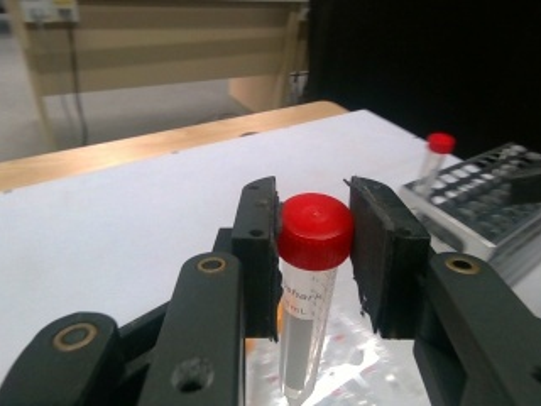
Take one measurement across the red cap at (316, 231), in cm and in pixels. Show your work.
Actual size ≈ 1.8 cm
Edge pixels: (283, 227), (351, 237)
Size in the image = √((351 - 283)² + (237 - 227)²) = 69 px
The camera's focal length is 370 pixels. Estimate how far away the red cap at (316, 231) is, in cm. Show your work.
Depth = focal length × actual size / size in the image = 370 × 1.8 / 69 = 9.7 cm
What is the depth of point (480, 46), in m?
1.05
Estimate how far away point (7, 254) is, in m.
0.34
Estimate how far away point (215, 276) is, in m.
0.07
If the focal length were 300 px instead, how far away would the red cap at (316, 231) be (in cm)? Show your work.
Depth = focal length × actual size / size in the image = 300 × 1.8 / 69 = 7.8 cm
